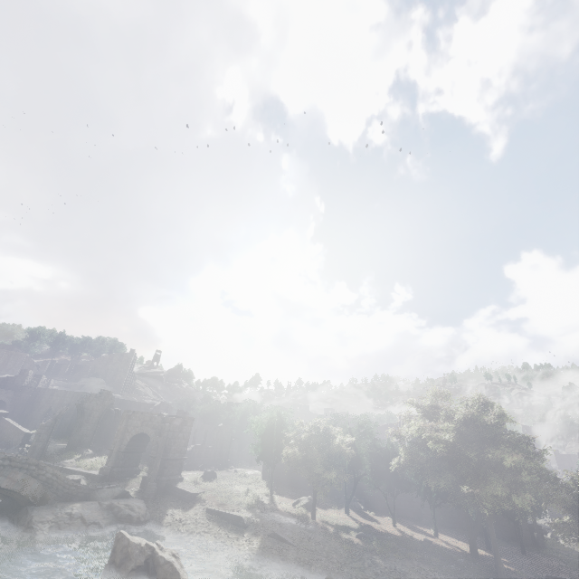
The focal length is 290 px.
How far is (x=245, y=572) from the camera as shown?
59.0 feet

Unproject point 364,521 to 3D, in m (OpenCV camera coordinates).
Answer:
(7.29, 22.67, 28.28)

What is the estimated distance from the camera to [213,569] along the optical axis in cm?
1795

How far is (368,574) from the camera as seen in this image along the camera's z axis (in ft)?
61.6

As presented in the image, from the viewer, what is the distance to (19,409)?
157 ft

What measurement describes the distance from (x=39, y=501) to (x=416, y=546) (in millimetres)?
27428

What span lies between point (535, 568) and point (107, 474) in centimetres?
3809

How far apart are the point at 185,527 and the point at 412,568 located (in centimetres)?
1640

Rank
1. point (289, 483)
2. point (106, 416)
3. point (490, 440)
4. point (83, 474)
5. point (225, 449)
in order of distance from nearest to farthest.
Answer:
point (490, 440)
point (83, 474)
point (289, 483)
point (106, 416)
point (225, 449)

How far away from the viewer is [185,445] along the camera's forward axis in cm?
2972

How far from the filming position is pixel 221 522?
22984 mm

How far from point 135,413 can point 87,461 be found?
9456mm

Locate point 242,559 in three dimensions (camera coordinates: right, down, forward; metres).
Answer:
(-3.06, 17.74, 19.02)

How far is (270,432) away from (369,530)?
41.8ft

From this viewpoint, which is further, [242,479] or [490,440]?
[242,479]

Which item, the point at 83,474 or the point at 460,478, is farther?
the point at 83,474

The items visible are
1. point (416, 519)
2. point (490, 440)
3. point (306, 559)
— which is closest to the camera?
point (306, 559)

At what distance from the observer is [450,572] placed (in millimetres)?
20016

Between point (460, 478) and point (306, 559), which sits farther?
point (460, 478)

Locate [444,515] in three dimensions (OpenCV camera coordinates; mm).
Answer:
(18004, 26193, 33594)

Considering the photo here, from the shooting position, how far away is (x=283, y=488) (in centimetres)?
3472

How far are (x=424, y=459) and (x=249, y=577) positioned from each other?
54.6 feet

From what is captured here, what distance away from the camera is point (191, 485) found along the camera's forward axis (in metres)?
29.7
